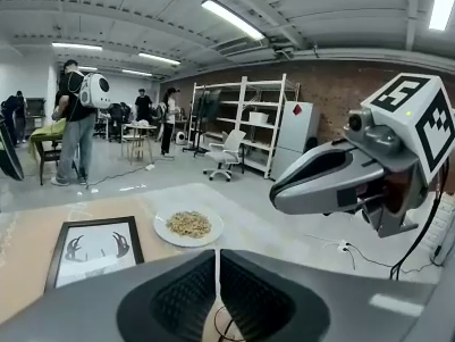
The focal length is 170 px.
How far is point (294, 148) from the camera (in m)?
2.85
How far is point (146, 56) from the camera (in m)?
4.42
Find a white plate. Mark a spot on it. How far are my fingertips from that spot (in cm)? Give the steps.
Where the fingertips would meet: pixel (226, 244), depth: about 11.0 cm
White plate: pixel (161, 217), depth: about 37.5 cm
Forward = object depth - fingertip depth = 37.5 - 11.0 = 26.5 cm
Right of the fingertips: about -13.1 cm
Down from the fingertips: about 6.5 cm
Total distance = sqrt(forward^2 + right^2 + down^2) = sqrt(26.5^2 + (-13.1)^2 + 6.5^2) = 30.3 cm
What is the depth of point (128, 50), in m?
4.05
